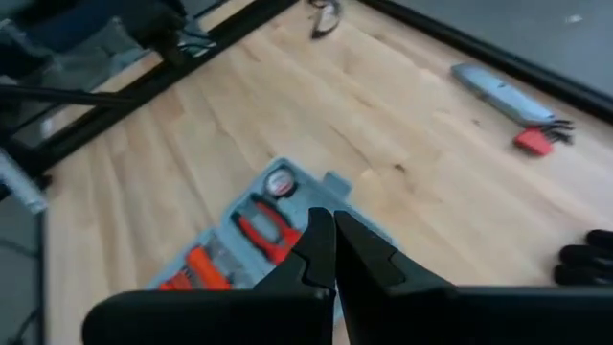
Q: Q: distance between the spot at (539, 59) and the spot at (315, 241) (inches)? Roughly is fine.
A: approximately 21 in
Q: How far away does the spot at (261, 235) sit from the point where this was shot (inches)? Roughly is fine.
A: approximately 15 in
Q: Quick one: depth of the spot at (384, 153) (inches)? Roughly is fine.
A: approximately 17 in
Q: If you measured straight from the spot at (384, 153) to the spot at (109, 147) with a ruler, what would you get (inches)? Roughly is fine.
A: approximately 21 in
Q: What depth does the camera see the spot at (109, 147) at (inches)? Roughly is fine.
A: approximately 24 in
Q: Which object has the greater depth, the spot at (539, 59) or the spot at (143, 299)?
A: the spot at (539, 59)
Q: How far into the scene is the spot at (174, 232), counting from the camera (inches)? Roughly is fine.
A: approximately 18 in
